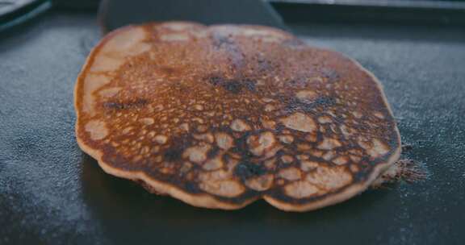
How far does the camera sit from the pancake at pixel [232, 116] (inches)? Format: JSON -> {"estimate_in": 11.0}
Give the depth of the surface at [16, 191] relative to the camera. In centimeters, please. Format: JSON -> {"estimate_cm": 26.5}
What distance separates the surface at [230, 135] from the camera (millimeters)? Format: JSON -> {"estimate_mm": 273}
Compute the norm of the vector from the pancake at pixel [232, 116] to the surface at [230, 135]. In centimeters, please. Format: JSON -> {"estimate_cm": 1.1}
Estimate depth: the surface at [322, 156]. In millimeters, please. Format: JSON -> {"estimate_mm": 269}
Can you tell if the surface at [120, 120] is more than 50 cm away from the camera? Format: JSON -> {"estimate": false}
